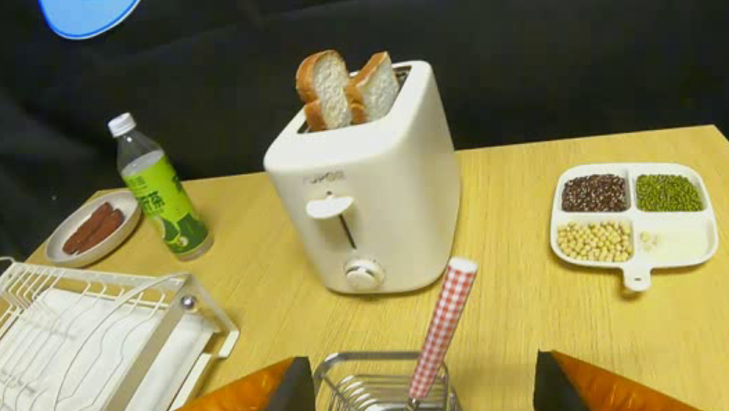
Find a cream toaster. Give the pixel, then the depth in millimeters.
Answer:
(372, 193), 328 millimeters

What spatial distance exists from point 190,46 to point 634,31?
2.237 feet

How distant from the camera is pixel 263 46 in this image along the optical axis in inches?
24.81

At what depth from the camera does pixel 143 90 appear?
0.714 metres

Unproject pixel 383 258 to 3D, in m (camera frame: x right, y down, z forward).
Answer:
(0.015, 0.049, 0.366)

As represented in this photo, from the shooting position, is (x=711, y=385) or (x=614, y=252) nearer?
(x=711, y=385)

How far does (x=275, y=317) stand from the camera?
419 millimetres

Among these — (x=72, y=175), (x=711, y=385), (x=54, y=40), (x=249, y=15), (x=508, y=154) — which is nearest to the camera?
(x=711, y=385)

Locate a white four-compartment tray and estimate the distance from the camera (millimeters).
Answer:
(635, 216), 348 millimeters

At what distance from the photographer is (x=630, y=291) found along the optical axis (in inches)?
11.79

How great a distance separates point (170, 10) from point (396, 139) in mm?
533

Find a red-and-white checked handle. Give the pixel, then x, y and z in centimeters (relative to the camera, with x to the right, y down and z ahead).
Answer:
[435, 338], at (3.2, 7.3, 20.5)

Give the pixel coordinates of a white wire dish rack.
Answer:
(68, 345)

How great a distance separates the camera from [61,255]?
628 mm

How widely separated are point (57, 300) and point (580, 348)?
648 millimetres

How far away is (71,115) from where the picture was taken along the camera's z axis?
0.792 meters

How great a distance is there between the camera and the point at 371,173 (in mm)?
320

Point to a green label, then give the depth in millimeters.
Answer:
(161, 190), 490 millimeters

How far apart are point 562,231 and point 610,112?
36.6cm

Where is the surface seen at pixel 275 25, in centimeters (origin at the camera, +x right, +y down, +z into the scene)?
(-13.7, -29.7, 60.7)

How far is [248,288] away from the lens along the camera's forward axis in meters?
0.470

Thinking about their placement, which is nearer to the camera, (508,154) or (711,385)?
(711,385)
